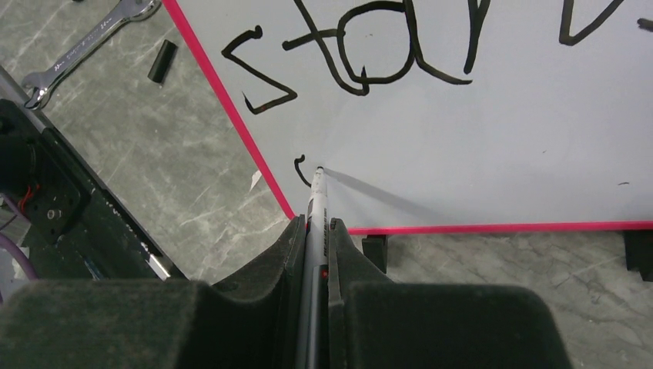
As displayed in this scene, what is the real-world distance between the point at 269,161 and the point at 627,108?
0.551ft

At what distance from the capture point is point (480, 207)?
0.188 m

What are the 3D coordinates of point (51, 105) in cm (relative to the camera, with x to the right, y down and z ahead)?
(-32.9, -9.1, 38.6)

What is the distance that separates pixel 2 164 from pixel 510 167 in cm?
45.3

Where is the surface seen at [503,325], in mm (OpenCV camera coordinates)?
(17, 14, 32)

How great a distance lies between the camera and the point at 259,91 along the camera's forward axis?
16.1 cm

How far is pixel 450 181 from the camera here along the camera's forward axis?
17.8 cm

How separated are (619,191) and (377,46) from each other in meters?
0.139

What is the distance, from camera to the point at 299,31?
0.137m

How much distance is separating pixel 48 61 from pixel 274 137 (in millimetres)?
396

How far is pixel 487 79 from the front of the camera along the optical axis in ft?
0.447

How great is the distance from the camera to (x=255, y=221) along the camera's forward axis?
0.916ft

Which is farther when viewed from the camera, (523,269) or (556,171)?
(523,269)

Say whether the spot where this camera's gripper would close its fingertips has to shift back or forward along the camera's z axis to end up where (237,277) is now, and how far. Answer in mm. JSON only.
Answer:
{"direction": "back", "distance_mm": 67}

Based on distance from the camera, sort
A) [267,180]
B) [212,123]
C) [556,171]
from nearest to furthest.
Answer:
[556,171] → [267,180] → [212,123]

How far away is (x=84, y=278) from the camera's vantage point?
0.337 metres

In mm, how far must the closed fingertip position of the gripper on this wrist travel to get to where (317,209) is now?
7

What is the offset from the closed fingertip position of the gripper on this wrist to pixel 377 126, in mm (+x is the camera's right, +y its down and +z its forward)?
(28, -46, 13)

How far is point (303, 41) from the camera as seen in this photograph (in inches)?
5.50

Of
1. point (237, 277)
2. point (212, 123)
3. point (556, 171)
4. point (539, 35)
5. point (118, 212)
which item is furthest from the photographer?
point (118, 212)

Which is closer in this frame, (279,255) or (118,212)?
(279,255)

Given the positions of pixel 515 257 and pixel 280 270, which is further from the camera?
pixel 515 257

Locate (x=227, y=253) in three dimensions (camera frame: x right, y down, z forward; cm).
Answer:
(-9.0, 6.0, 28.6)

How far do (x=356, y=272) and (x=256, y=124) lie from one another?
0.115m

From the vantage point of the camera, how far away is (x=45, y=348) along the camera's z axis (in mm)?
31

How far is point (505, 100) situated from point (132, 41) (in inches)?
14.59

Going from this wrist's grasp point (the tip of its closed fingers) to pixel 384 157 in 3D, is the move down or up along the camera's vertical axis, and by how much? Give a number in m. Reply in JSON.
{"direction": "up", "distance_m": 0.032}
